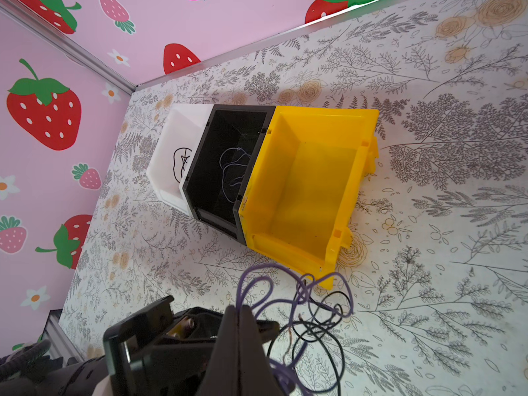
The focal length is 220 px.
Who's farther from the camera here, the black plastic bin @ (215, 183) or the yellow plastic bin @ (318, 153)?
The black plastic bin.
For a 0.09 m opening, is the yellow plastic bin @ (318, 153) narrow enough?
No.
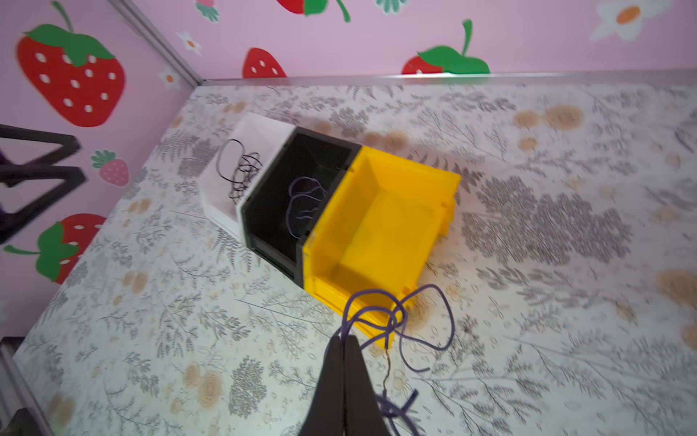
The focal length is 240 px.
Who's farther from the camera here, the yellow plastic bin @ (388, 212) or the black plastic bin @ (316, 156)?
The black plastic bin.
